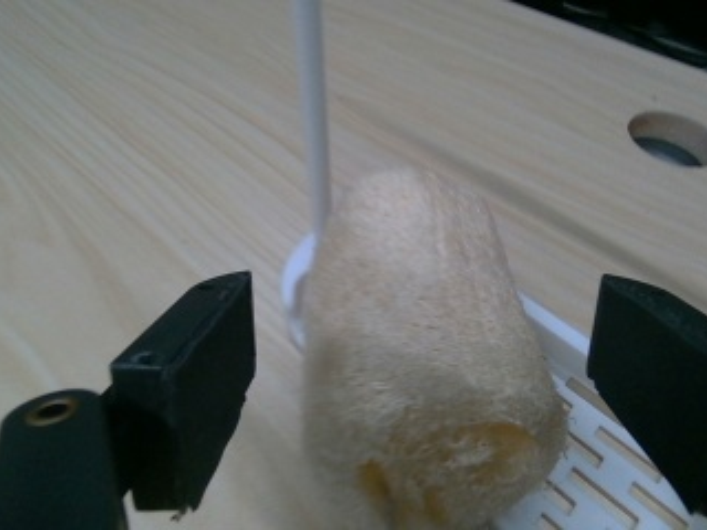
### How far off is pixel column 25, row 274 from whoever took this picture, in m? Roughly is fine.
0.20

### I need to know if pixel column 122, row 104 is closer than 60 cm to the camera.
Yes.

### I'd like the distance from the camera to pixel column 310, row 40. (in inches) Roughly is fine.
5

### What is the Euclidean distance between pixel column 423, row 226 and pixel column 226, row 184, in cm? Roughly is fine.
13

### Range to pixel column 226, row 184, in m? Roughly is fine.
0.23

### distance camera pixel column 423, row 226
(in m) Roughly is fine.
0.13

